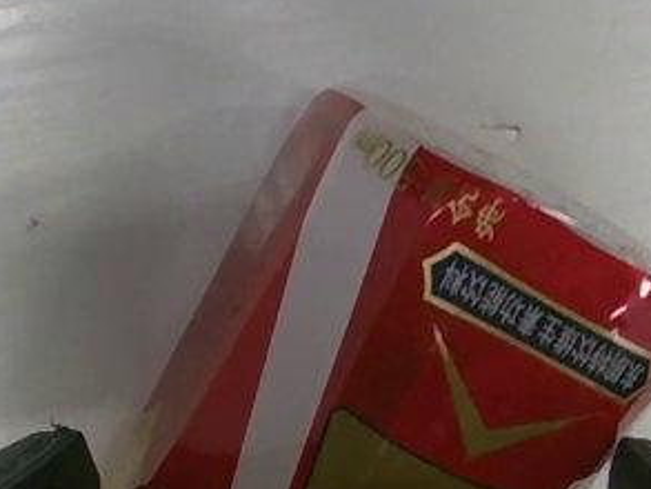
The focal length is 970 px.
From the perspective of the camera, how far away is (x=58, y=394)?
188mm

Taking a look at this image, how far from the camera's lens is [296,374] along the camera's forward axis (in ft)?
0.42

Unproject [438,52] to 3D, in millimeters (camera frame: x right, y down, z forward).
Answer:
(22, -36, 186)

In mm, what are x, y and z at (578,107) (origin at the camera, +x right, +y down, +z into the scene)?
(51, -27, 194)

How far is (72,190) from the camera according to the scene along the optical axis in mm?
180

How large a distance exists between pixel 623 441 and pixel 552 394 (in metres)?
0.02

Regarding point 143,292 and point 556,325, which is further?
point 143,292

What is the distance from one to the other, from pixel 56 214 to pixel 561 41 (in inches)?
3.99

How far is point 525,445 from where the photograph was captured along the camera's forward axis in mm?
129

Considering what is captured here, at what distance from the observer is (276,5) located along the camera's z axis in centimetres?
18.0

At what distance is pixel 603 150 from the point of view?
0.20m

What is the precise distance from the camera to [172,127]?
0.593 feet

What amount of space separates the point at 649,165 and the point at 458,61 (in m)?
0.05

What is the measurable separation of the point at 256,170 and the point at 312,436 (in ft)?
0.23

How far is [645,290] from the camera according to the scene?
0.423 feet

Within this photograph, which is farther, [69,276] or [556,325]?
[69,276]

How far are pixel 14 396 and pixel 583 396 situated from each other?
0.11m

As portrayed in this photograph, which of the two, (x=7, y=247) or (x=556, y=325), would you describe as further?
(x=7, y=247)

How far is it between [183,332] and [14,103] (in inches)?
2.02

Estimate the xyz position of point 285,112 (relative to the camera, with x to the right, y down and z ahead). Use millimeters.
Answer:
(-7, -24, 184)

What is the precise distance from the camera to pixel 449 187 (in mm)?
123
